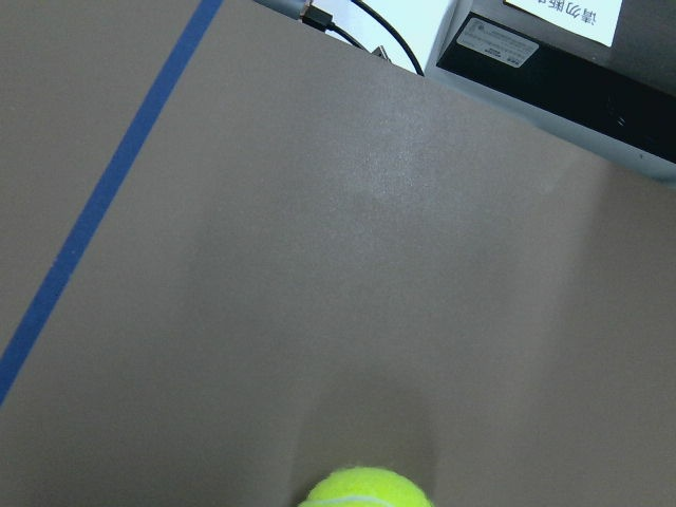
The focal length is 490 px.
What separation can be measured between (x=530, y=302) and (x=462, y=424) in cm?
6.7

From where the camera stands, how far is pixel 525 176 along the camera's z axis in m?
0.244

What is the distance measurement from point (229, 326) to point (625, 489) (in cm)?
20.2

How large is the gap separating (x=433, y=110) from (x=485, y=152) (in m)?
0.033

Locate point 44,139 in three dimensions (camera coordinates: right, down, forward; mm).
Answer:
(-129, -49, 213)

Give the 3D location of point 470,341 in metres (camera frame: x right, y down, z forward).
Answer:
(0.062, 0.042, 0.228)

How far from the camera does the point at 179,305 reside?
21.2 centimetres

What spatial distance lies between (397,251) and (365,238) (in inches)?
0.64

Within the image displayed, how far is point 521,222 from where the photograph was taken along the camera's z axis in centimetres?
24.1

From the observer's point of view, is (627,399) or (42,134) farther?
(627,399)

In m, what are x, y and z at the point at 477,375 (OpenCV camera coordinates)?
(0.065, 0.058, 0.227)

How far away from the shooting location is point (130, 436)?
202 mm

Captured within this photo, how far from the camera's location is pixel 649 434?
23.6 centimetres

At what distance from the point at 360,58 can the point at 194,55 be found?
0.079 m

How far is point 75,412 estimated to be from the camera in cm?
20.0

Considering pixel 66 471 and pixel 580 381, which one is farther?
pixel 580 381

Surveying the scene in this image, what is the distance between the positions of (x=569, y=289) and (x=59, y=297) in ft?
0.767

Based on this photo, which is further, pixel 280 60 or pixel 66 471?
pixel 280 60

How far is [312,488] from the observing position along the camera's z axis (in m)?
0.209

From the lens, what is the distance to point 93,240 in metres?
0.210

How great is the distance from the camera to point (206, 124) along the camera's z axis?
0.736 feet
